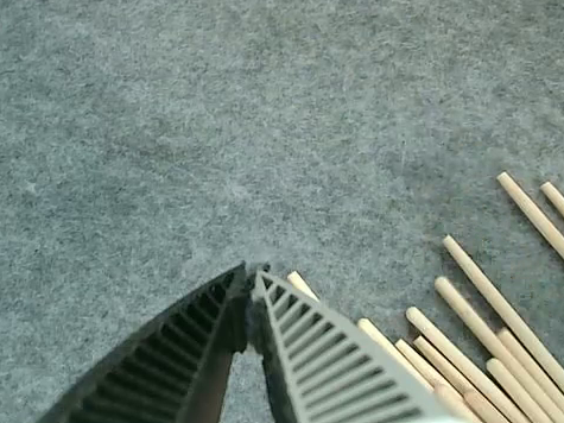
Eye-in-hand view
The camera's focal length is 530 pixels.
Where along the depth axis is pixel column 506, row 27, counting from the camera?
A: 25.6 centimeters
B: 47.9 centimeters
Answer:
A
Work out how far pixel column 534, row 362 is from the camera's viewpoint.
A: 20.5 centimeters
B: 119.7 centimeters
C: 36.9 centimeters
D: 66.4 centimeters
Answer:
A
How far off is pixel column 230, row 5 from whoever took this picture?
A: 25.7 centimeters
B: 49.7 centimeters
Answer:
A
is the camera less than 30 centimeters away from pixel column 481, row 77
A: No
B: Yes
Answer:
B
